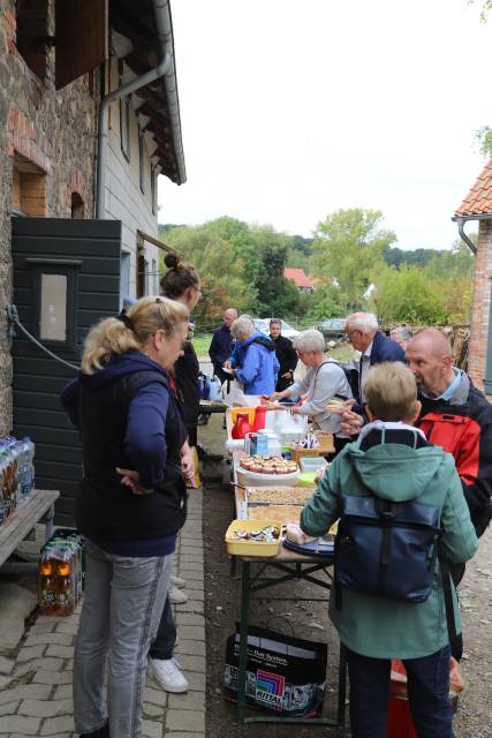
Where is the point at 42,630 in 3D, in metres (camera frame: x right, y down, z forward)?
(-1.14, 1.46, 3.87)

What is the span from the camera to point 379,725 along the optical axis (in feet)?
8.30

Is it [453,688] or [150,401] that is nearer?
[150,401]

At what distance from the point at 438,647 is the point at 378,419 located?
826 millimetres

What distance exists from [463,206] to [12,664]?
1501 cm

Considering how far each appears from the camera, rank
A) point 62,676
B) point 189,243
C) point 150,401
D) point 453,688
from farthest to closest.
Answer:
point 189,243, point 62,676, point 453,688, point 150,401

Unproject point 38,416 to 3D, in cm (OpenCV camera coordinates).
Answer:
(-160, 37, 534)

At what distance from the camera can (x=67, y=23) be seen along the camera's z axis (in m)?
6.11

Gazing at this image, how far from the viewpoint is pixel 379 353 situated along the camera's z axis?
5051 millimetres

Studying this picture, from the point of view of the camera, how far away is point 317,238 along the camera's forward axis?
3088 inches

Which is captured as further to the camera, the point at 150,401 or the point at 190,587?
the point at 190,587

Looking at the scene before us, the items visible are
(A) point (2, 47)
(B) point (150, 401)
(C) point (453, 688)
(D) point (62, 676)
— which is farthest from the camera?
(A) point (2, 47)

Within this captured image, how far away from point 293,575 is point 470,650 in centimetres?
151

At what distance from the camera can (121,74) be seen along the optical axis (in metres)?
10.3

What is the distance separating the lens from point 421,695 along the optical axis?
2.51 m

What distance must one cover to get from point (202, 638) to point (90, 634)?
1.48 meters

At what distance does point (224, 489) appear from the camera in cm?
770

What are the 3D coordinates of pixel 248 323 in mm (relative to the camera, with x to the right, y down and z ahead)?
(26, -515, 7820)

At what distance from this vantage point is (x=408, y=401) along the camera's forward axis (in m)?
2.46

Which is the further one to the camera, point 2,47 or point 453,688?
point 2,47

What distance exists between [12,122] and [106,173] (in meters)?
3.88

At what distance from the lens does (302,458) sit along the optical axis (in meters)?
4.44

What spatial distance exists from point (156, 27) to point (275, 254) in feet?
179
